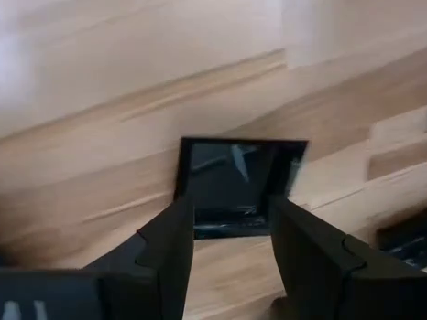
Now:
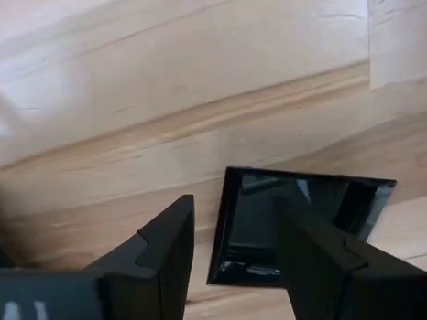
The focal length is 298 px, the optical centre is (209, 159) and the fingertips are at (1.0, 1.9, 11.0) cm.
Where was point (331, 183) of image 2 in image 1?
[262, 146]
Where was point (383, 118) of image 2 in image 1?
[298, 93]
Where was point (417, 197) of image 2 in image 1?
[326, 155]
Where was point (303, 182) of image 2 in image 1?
[238, 151]
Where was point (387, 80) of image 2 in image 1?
[299, 64]
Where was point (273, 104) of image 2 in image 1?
[211, 85]
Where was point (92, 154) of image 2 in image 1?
[55, 135]
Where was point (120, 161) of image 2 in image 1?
[83, 139]
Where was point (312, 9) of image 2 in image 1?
[240, 9]
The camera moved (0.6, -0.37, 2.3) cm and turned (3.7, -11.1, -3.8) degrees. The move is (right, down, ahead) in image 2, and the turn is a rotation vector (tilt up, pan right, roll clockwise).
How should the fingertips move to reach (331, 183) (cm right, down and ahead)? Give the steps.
Same point in image 1: (262, 146)
Lens distortion: small
Corrected for the turn = (262, 146) rotated by (-3.7, 11.1, 3.8) degrees = (325, 171)
Disparity in y = 171 - 183 = -12 px
Pixels from centre = 171 - 159 = 12 px
Depth = (focal length * move down - pixels from centre * move ahead) / disparity = (298 * (-0.37) - 12 * 2.3) / (-12) = (-110.26 - 27.6) / (-12) = -137.86 / (-12) = 11.5 cm
Right of the camera = (x - centre x) * depth / focal length = (331 - 209) * 11.5 / 298 = 4.7 cm
Down from the camera = (y - centre y) * depth / focal length = (183 - 159) * 11.5 / 298 = 0.9 cm
Offset = (right, down, depth) - fingertips = (4.7, 0.9, 11.5) - (1.0, 1.9, 11.0) = (3.7, -1.0, 0.5) cm
Between the fingers? maybe
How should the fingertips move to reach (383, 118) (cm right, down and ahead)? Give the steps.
Same point in image 1: (298, 93)
Lens distortion: small, but there's too little parallax to triangulate reliably
Estimated depth ~ 11.2 cm
Right of the camera = (x - centre x) * depth / focal length = (383 - 209) * 11.2 / 298 = 6.5 cm
Down from the camera = (y - centre y) * depth / focal length = (118 - 159) * 11.2 / 298 = -1.5 cm
Offset = (right, down, depth) - fingertips = (6.5, -1.5, 11.2) - (1.0, 1.9, 11.0) = (5.5, -3.4, 0.2) cm
Between the fingers? no
